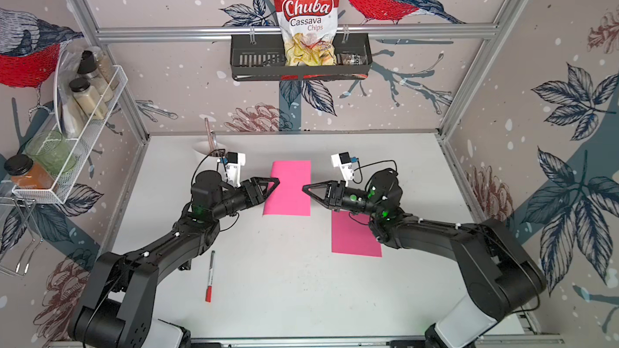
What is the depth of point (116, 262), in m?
0.466
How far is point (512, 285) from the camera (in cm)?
46.8
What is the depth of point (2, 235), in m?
0.657
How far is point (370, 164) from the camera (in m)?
0.782
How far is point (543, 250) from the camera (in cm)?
82.4
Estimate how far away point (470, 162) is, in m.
1.137
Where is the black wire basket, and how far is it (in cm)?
(252, 55), 96.4 cm
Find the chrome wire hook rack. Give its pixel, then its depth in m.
(36, 213), 0.755 m
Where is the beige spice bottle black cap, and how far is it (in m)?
(88, 98), 0.773 m
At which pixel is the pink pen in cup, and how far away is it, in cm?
(211, 135), 105.5 cm
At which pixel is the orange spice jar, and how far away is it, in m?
(24, 172), 0.599 m
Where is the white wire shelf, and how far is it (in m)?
(88, 84), 0.773 m
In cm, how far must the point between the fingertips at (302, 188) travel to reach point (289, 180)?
3.9
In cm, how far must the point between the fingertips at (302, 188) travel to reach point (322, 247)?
23.5
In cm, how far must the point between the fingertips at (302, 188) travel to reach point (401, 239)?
25.9
